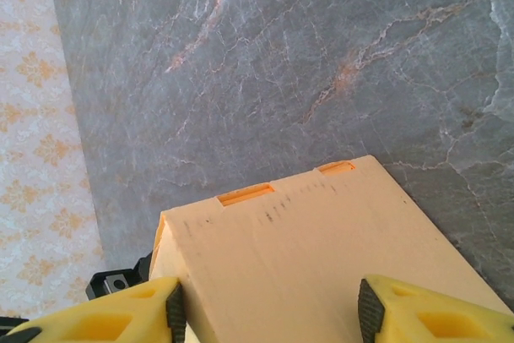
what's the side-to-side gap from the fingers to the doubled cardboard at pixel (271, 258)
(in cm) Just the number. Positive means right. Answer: -0.1
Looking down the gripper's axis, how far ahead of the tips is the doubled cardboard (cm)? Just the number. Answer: 0.6
